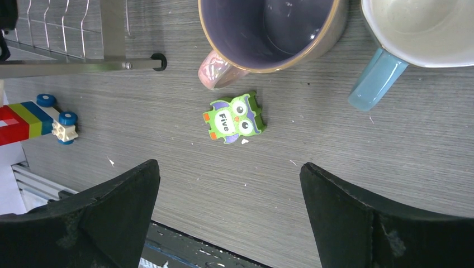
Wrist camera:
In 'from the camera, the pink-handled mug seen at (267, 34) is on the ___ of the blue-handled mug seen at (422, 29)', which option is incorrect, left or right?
right
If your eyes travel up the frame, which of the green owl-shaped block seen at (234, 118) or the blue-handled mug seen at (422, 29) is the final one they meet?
the blue-handled mug
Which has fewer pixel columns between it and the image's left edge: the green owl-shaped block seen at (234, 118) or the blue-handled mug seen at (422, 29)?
the green owl-shaped block
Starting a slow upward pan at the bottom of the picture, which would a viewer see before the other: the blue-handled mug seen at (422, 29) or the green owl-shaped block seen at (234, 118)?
the green owl-shaped block
